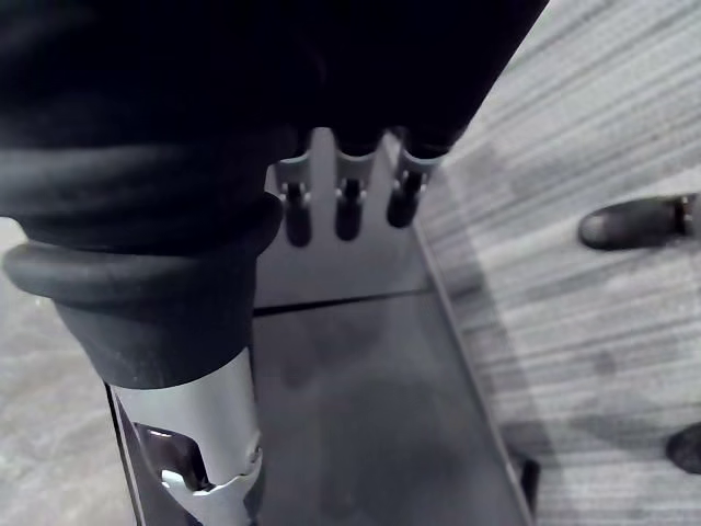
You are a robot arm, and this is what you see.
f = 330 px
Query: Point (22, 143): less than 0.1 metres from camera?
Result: Yes
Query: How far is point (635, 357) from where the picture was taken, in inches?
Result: Looks like 18.9 inches.
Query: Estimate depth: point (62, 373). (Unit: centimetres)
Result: It's 12.0 centimetres away.
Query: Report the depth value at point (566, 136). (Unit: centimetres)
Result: I'd estimate 50.0 centimetres.
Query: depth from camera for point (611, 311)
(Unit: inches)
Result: I'd estimate 19.4 inches.
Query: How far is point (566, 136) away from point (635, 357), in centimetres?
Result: 34.3 centimetres or so.
